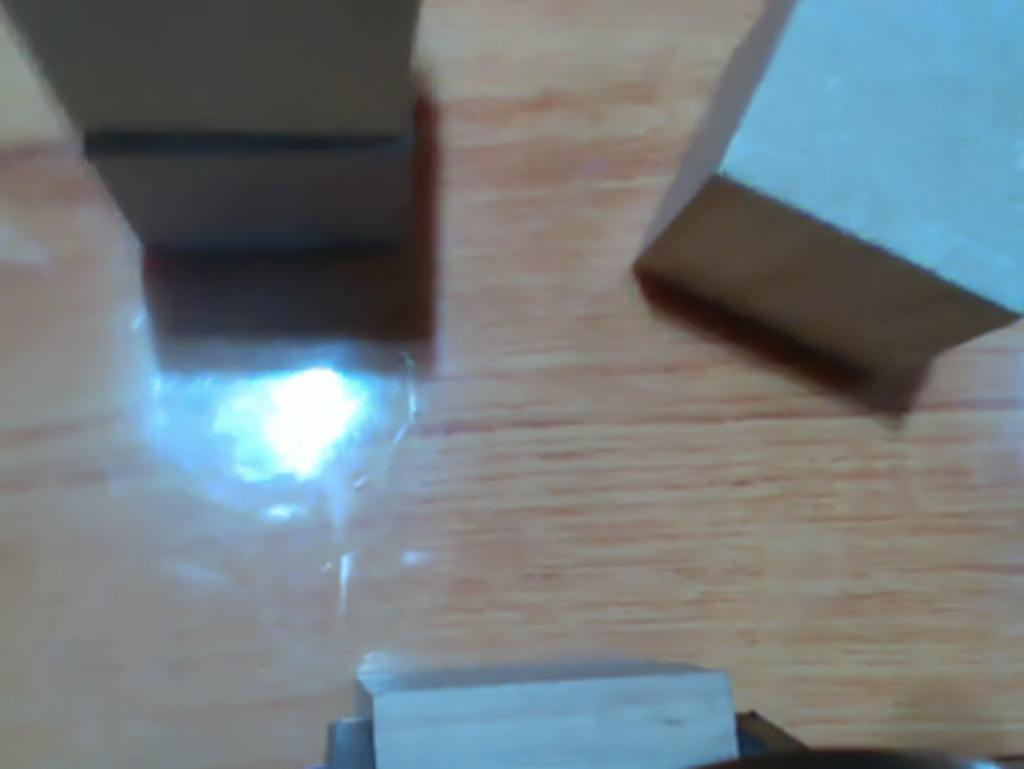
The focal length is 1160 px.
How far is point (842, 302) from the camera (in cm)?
22.8
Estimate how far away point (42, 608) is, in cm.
25.4
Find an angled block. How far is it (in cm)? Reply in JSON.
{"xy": [214, 194], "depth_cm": 22.5}
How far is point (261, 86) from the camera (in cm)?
18.2
